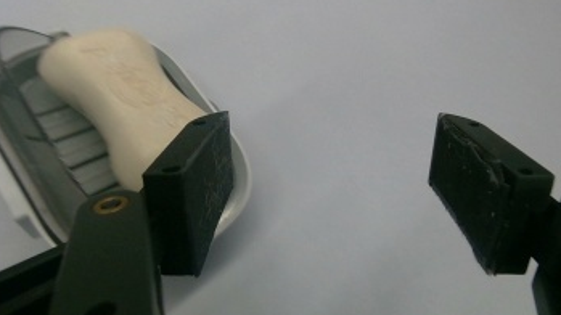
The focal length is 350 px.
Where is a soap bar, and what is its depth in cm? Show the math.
Position in the image: (100, 69)
Edges: (90, 121), (159, 67)
Apparent size = sqrt((159 - 90)**2 + (121 - 67)**2) = 88 px
Physical size ~ 3.8 cm
Depth = focal length * physical size / apparent size = 350 * 3.8 / 88 = 15.1 cm
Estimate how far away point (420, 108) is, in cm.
24.6
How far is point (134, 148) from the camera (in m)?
0.136
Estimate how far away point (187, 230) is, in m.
0.077
